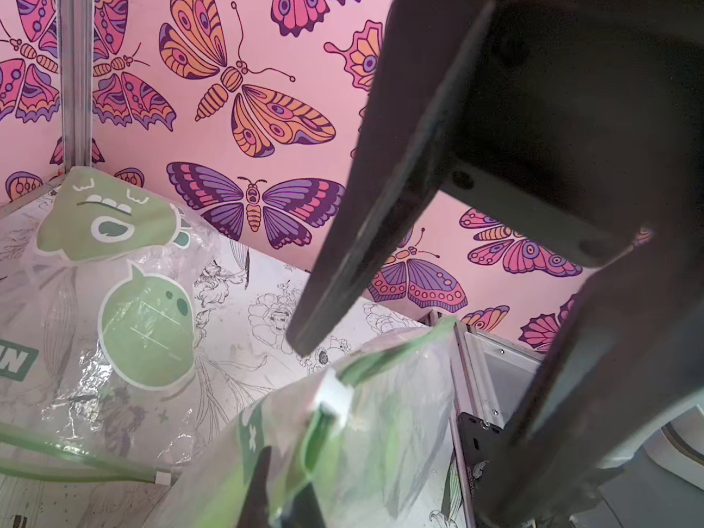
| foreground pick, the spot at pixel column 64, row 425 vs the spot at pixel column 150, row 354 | the spot at pixel column 64, row 425 |
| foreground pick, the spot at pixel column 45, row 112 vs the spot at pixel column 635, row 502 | the spot at pixel column 45, row 112 |
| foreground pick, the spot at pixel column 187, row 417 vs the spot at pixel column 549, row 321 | the spot at pixel column 187, row 417 |
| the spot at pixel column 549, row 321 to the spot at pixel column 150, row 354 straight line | 0.684 m |
